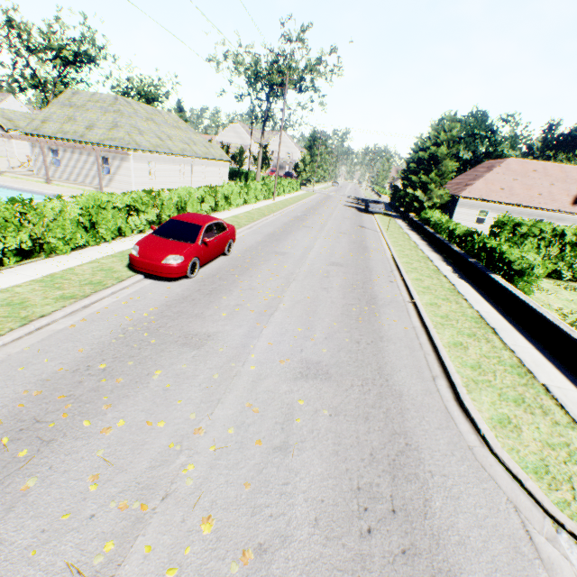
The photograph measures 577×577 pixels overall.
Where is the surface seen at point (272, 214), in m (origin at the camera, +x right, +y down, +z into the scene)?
(-1.30, -6.11, 23.69)

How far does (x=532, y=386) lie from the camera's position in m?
6.42

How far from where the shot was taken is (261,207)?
26094mm

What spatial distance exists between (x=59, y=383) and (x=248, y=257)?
8.51 metres

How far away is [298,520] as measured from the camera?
3.42 m

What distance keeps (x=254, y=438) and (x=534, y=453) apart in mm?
4559

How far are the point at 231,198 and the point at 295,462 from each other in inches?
852

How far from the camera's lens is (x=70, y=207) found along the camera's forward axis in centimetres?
977

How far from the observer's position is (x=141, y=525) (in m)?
3.18

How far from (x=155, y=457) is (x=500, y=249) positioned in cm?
1508

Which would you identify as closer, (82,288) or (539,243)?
(82,288)

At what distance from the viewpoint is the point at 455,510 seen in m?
3.78

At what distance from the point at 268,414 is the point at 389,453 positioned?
1.97m

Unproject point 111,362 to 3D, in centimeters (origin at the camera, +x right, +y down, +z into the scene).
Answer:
(-336, 141, 546)

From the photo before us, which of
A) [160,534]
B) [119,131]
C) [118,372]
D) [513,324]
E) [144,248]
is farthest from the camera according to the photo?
[119,131]

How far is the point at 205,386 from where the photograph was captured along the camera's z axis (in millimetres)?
5219

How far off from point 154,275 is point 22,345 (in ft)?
12.3

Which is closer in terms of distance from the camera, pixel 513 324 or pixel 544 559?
pixel 544 559

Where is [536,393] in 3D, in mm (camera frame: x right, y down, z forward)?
(5337, 2257, 6199)

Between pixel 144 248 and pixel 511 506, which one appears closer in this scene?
pixel 511 506

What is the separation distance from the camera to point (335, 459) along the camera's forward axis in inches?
166

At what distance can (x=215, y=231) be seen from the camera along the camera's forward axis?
1083cm

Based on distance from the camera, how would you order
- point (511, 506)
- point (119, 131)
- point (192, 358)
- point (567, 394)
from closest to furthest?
1. point (511, 506)
2. point (192, 358)
3. point (567, 394)
4. point (119, 131)
